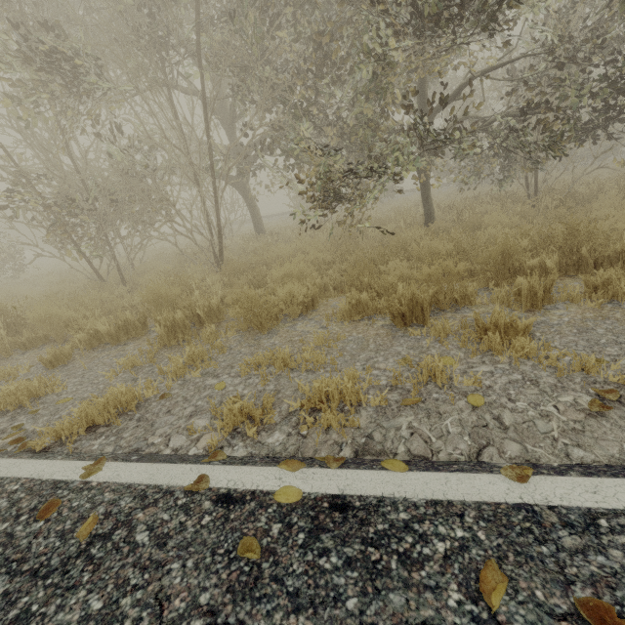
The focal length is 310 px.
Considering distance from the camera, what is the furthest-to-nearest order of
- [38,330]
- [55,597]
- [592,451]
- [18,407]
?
1. [38,330]
2. [18,407]
3. [592,451]
4. [55,597]

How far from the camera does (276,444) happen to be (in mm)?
2100

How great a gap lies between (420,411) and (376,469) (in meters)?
0.70

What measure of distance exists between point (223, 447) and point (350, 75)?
7.58 metres

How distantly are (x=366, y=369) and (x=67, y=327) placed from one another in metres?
5.12

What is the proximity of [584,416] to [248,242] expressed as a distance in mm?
10285

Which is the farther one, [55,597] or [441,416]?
[441,416]

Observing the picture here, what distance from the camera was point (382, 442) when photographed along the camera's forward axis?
1.97 m

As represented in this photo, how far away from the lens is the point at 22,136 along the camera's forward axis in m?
7.14

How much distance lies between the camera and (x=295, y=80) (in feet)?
21.7

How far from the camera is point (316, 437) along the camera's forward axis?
212cm

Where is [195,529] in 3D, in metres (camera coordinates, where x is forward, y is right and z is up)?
(1.47, -0.55, -1.02)

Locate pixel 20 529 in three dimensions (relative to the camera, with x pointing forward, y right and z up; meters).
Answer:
(1.64, -1.53, -1.14)

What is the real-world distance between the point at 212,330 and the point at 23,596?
3021 mm

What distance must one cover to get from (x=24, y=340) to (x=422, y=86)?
31.2 ft

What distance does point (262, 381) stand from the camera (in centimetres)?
284

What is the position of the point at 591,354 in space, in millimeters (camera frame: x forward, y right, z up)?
(2467, 2201, -335)

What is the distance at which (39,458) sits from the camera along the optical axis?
225 cm

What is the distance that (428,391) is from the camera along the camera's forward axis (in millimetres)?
2402

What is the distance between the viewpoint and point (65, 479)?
1958mm

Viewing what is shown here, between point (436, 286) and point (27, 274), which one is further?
point (27, 274)

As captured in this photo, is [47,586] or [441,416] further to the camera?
[441,416]

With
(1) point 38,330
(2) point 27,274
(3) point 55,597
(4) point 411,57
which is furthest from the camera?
(2) point 27,274
